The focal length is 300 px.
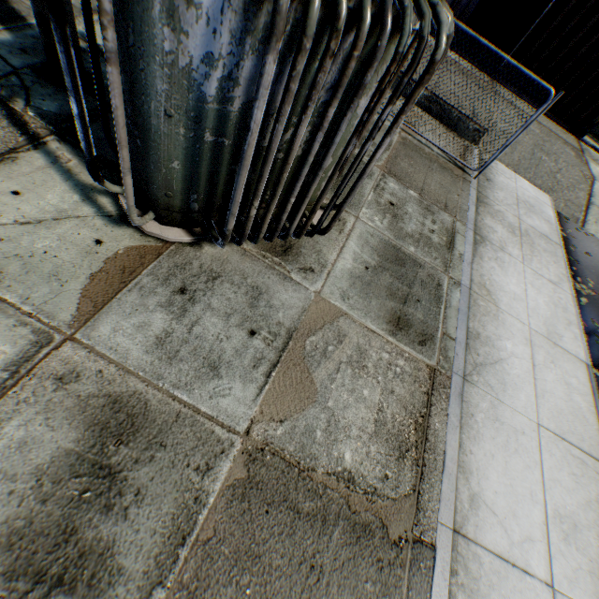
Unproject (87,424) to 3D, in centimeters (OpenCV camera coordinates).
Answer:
(-179, 105, 252)

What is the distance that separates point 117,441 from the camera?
2.54 meters

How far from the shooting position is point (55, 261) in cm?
308

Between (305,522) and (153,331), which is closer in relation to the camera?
(305,522)

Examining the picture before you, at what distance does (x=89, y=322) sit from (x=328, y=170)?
3161 millimetres

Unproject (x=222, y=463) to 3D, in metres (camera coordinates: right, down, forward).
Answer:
(-0.70, 1.50, 2.73)

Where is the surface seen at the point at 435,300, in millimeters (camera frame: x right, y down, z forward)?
(2247, 23, 4941)

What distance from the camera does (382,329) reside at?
4215 millimetres

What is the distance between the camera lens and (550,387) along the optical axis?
491cm

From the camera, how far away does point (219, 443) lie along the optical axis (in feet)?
9.21

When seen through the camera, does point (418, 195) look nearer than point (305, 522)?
No

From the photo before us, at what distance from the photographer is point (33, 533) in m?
2.12

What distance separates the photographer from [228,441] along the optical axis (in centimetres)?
284

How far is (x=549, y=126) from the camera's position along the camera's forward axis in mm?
11961

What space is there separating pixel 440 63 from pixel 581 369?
5.78 m

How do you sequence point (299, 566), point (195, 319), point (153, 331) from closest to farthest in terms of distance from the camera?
point (299, 566) → point (153, 331) → point (195, 319)

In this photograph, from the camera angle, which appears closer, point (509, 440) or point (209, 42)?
point (209, 42)

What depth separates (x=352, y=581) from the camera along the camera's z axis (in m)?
2.65

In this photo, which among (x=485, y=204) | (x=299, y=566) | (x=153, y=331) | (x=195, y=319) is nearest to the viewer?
(x=299, y=566)

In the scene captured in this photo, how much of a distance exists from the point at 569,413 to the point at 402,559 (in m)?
3.86

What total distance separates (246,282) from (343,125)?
206cm

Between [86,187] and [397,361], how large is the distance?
14.7 feet

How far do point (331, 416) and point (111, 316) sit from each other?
253 cm
